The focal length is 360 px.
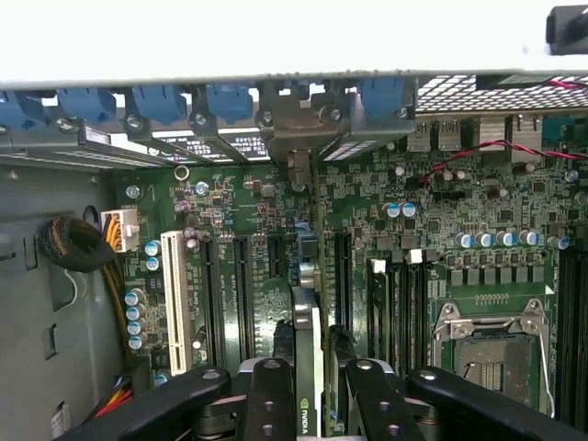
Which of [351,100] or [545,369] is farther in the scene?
[545,369]

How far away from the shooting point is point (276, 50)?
6.9 cm

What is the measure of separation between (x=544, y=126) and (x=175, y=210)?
22.6cm

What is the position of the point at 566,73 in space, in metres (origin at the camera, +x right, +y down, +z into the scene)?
(0.056, -0.031, 0.074)

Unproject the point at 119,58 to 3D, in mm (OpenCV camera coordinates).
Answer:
(-33, -32, 68)

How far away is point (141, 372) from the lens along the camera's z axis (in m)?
0.213

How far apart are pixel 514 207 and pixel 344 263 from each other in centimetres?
11.2

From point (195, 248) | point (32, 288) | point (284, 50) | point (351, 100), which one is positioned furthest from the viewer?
point (195, 248)

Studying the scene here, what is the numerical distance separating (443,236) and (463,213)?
0.019m

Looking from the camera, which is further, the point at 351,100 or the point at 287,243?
the point at 287,243

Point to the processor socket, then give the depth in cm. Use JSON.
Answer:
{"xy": [491, 354], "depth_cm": 23.1}

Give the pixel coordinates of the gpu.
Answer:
(310, 368)

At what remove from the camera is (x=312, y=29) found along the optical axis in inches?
2.70

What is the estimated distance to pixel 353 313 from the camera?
227 millimetres

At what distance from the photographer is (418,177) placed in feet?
0.708

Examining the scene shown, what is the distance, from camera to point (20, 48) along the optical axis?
67mm

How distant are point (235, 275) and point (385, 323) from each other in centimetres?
9.7

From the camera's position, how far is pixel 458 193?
8.43 inches

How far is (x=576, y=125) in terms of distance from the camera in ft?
0.707
